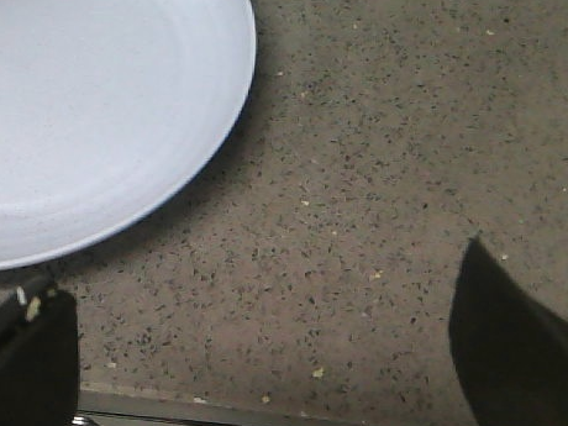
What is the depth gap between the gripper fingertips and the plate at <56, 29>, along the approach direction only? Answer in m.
Approximately 0.217 metres.
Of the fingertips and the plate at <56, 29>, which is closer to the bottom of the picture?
The fingertips.
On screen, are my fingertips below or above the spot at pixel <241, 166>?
Below.
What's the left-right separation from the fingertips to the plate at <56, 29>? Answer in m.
0.103 metres to the left.
